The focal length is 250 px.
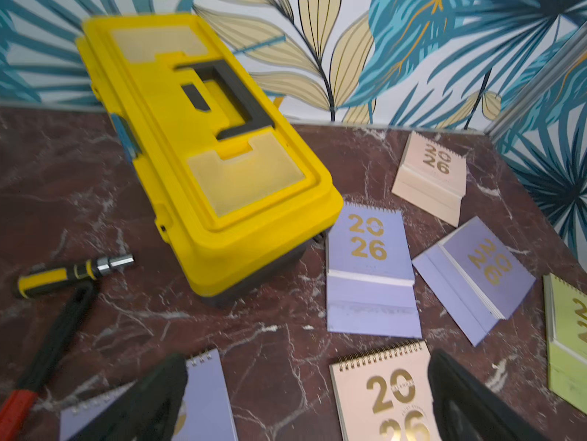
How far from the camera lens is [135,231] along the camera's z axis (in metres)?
0.375

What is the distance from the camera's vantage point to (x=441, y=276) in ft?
1.411

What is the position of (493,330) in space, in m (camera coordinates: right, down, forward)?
(0.339, 0.174, 0.400)

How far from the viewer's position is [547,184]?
62.3cm

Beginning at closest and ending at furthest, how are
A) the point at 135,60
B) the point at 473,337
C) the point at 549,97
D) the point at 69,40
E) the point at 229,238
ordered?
1. the point at 229,238
2. the point at 135,60
3. the point at 473,337
4. the point at 69,40
5. the point at 549,97

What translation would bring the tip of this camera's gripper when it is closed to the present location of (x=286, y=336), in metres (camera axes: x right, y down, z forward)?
(-0.013, 0.099, 0.245)

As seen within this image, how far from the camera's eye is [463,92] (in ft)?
2.048

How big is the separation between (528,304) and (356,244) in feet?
1.153

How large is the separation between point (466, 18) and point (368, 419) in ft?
2.262

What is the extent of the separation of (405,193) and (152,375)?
0.530 meters

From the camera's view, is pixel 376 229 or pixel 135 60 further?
pixel 376 229

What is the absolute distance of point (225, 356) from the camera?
31.7 centimetres

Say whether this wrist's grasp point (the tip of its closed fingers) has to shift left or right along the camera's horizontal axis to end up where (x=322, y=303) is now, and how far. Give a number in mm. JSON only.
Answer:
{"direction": "right", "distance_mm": 41}

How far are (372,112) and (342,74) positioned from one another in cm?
14.0

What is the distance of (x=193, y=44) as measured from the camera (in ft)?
1.062

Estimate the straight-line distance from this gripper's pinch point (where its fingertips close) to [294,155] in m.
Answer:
0.205

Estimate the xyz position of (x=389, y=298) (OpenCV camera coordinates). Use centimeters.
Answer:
(15.5, 11.8, 38.9)

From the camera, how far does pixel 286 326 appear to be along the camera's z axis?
34.6cm

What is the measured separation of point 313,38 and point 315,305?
454 millimetres

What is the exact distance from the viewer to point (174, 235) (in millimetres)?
216

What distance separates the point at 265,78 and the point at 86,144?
1.116 ft

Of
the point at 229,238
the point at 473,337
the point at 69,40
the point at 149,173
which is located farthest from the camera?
the point at 69,40

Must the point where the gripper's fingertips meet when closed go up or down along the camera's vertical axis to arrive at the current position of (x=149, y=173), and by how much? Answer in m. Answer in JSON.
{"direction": "up", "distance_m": 0.092}

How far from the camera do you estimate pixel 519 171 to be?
2.253 ft

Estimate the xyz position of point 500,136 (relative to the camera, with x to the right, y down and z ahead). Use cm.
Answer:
(63.9, -24.3, 72.6)

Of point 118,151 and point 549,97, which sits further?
point 549,97

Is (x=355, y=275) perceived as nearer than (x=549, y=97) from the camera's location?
Yes
